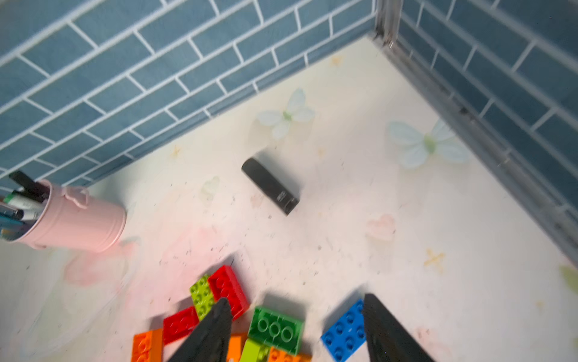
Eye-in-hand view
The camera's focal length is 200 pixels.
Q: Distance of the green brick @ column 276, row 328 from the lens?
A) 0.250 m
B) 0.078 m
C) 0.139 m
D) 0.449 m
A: A
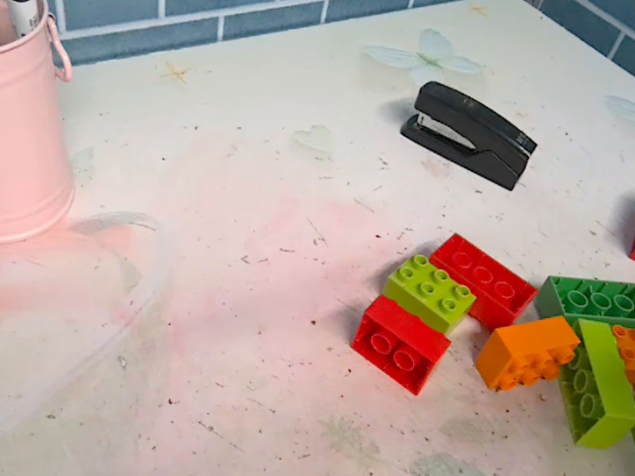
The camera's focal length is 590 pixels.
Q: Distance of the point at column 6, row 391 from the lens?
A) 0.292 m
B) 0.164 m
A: A
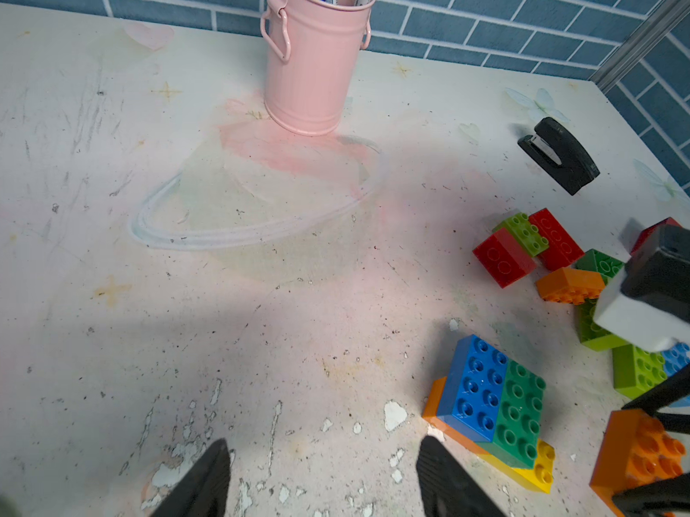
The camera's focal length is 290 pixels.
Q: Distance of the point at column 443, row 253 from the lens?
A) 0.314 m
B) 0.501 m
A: A
